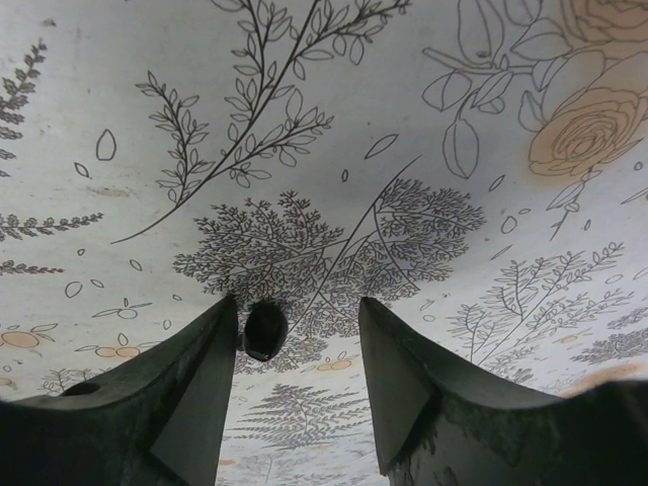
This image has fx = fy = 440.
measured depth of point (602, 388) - 3.4 centimeters.
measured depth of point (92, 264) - 11.9 centimeters.
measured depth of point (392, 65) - 8.4 centimeters.
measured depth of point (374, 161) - 10.4 centimeters.
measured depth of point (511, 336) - 21.3 centimeters.
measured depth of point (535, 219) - 13.4 centimeters.
